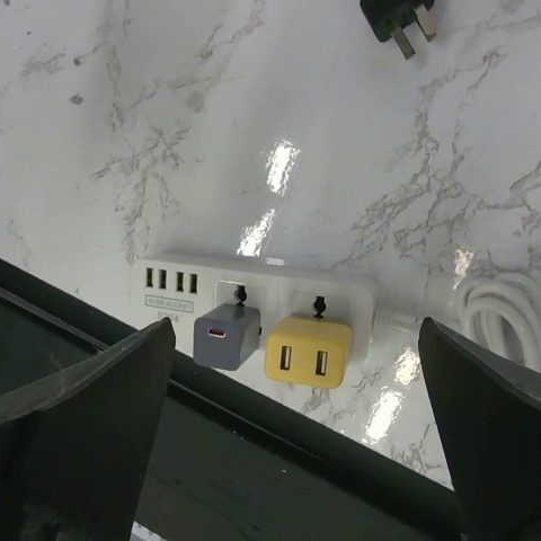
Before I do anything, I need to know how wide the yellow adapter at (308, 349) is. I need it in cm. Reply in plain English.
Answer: roughly 4.1 centimeters
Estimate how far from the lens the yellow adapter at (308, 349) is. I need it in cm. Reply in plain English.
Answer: 21.6 centimeters from the camera.
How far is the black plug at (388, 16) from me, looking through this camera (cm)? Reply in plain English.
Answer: It's about 22.5 centimeters away.
